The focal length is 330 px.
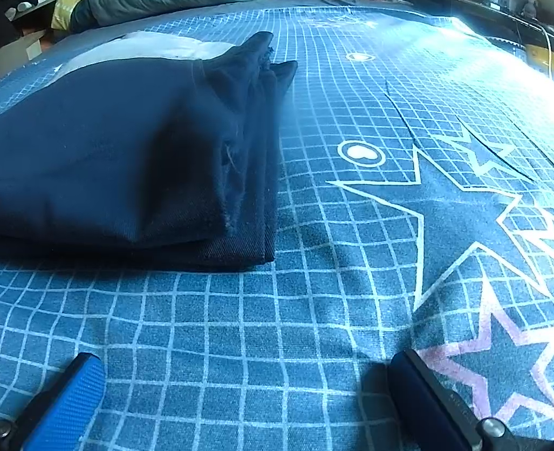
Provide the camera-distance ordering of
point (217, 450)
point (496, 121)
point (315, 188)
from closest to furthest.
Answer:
point (217, 450) < point (315, 188) < point (496, 121)

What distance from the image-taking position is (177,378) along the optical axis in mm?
92

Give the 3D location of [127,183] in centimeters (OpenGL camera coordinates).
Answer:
(-6.2, 1.9, -12.8)

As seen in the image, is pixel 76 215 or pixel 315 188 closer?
pixel 76 215

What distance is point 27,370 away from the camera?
0.283ft

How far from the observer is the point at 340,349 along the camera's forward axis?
0.330 feet

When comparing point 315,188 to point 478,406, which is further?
point 315,188

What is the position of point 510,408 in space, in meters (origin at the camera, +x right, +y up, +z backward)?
(0.083, -0.058, -0.080)

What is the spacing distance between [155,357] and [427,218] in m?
0.127

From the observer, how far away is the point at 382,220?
0.140 meters

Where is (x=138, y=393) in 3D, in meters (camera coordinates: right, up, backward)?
(-0.043, -0.052, -0.088)

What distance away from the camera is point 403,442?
77mm

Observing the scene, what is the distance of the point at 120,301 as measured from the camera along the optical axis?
0.373ft

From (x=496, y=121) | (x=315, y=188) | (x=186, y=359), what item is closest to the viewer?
(x=186, y=359)

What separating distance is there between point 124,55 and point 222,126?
19.4cm

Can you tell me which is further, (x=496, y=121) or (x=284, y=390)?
(x=496, y=121)

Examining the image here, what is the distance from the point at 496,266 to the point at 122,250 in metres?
0.157

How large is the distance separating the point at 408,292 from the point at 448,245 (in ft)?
0.110

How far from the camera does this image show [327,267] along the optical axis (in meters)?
0.124

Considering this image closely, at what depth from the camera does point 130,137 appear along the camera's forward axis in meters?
0.150

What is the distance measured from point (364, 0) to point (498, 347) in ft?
3.865

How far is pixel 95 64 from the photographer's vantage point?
22.8 cm

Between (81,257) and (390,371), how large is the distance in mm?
133
